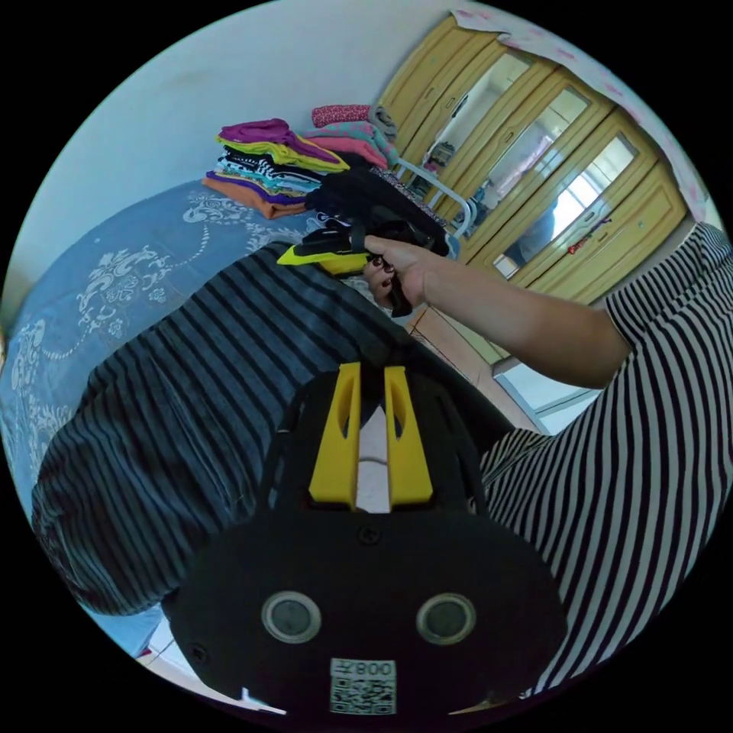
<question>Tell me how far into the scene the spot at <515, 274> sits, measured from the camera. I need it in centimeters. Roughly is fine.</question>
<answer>It's roughly 129 centimeters from the lens.</answer>
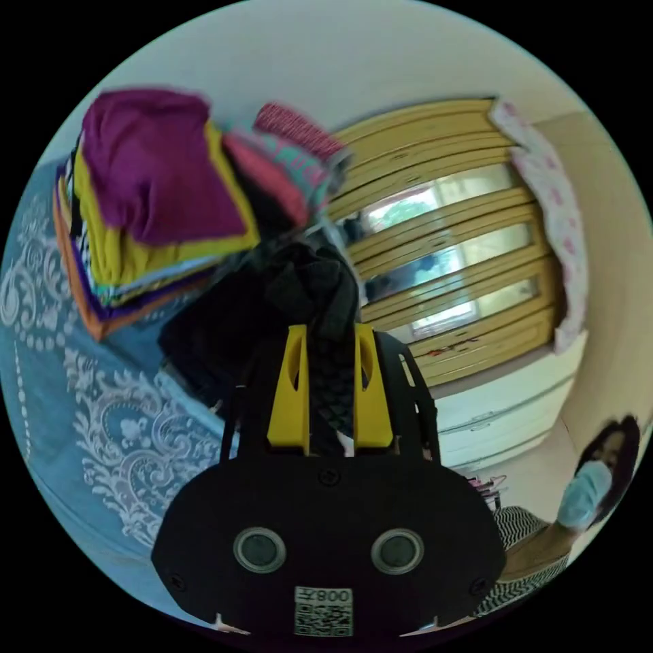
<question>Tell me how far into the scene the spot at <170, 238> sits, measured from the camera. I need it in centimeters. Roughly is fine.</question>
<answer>It's roughly 16 centimeters from the lens.</answer>
